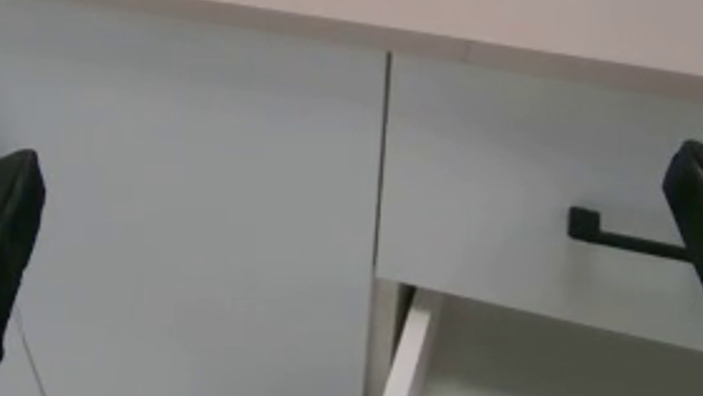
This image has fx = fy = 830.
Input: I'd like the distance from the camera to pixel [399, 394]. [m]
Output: About 0.618m.
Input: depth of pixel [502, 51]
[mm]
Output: About 487mm.
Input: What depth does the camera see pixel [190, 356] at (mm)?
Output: About 772mm.
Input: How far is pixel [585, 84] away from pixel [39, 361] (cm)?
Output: About 63.5cm.
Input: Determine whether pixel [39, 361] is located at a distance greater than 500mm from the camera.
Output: Yes.
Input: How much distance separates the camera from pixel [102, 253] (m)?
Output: About 0.713m.
